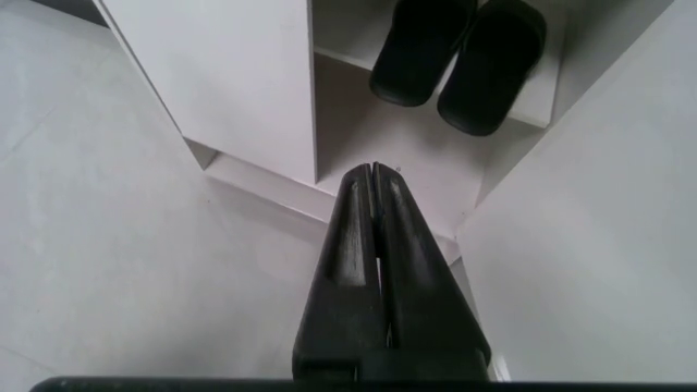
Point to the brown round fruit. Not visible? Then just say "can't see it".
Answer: can't see it
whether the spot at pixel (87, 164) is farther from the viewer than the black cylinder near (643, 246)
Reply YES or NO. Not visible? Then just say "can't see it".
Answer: can't see it
What's the range from the camera to the spot at pixel (80, 93) (cm)? No need to be exact.
Answer: I'd estimate 88 centimeters.
